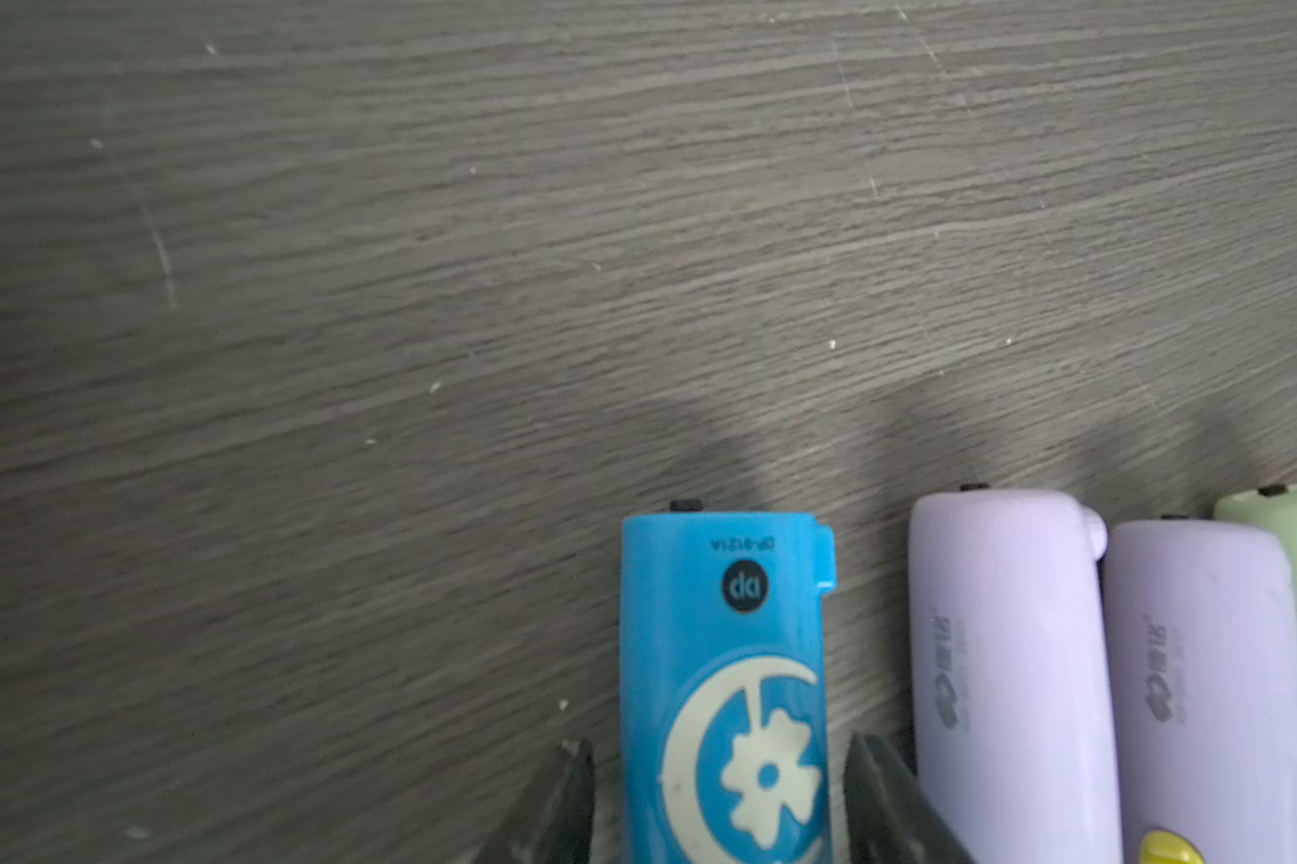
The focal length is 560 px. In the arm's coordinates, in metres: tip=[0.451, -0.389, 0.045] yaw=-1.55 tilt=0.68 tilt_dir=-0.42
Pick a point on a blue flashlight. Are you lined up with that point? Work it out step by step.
Blue flashlight: at (723, 650)
Spot straight below the gripper: (711, 771)
Error right in the picture: about -0.004 m
Error up in the picture: about 0.021 m
Picture right, in the arm's axes = (cos(yaw), sin(yaw)) = (cos(-1.55), sin(-1.55)) = (0.021, -1.000)
Picture up, in the arm's axes = (-sin(yaw), cos(yaw)) = (1.000, 0.021)
Move = error right * picture right + error up * picture up = -0.004 * (0.021, -1.000) + 0.021 * (1.000, 0.021) = (0.021, 0.004) m
New position = tip + move = (0.451, -0.389) + (0.021, 0.004) = (0.472, -0.385) m
Distance to move = sqrt(0.021^2 + 0.004^2) = 0.021 m
Lined up (within 0.02 m)? 0.021 >= 0.02, so no
